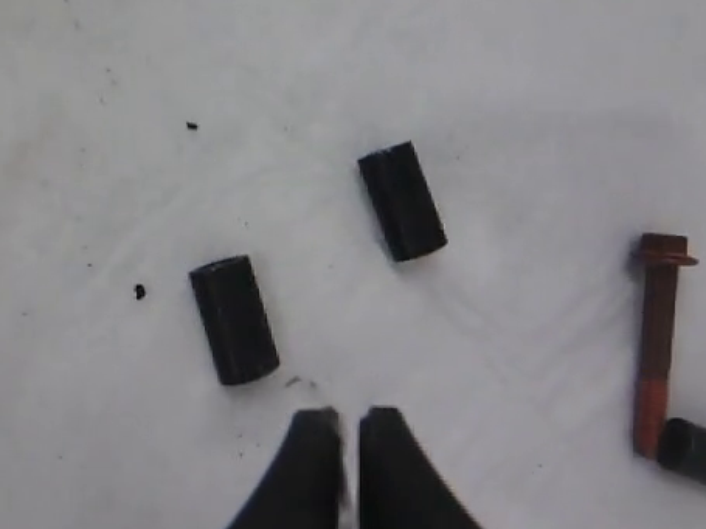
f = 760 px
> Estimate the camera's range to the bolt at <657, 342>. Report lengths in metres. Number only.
0.26
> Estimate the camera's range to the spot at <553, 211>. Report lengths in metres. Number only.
0.25
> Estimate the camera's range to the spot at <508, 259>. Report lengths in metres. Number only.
0.25
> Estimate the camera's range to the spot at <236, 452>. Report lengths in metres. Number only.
0.23
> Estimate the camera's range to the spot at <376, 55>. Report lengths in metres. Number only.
0.23
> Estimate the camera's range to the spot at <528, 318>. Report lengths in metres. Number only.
0.25
